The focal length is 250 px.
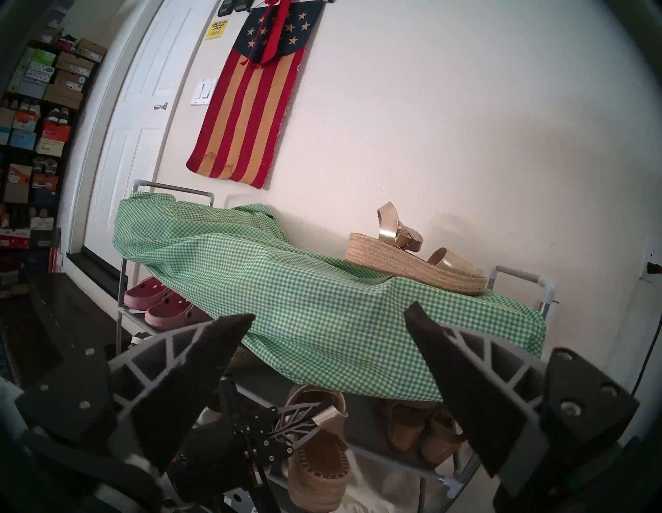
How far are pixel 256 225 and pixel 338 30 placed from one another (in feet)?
2.251

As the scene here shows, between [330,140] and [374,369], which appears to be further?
[330,140]

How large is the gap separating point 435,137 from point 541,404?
0.702 m

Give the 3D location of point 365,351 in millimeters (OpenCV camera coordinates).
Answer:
(48, 128, 314)

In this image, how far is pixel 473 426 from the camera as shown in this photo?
0.067 m

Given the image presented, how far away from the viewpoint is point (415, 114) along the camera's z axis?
0.641m

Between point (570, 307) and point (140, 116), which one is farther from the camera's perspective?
point (140, 116)

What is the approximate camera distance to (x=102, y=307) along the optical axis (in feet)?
3.800

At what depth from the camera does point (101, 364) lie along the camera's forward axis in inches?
2.12

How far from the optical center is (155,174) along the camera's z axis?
3.248ft

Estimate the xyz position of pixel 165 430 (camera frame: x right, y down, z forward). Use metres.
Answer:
(-0.047, 0.052, 0.062)

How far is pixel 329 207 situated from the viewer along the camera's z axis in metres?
0.721

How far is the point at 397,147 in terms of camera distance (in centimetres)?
65.7

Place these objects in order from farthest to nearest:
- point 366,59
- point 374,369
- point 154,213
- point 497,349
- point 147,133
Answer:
point 147,133, point 366,59, point 154,213, point 374,369, point 497,349

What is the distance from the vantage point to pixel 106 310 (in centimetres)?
113.8

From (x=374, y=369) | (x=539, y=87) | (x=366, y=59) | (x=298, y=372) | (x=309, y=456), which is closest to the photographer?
(x=309, y=456)

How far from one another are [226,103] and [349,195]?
23.50 inches

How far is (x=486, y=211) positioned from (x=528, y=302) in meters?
0.235

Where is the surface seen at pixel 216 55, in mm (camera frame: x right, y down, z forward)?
(-454, -797, 902)

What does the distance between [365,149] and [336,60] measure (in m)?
0.319

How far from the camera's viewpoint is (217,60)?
2.945ft

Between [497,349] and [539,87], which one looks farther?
[539,87]

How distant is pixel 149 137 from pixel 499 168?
1486 mm
